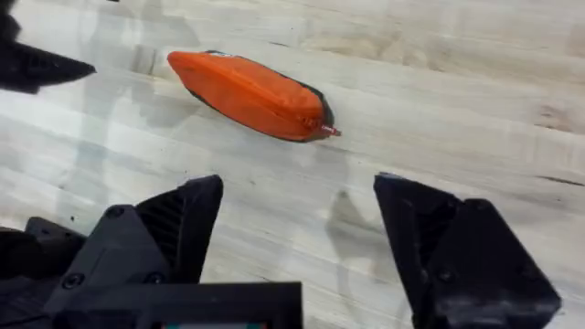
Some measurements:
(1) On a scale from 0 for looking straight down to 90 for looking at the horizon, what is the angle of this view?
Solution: 17 deg
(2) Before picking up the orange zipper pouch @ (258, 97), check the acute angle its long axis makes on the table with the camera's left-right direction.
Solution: 23 deg
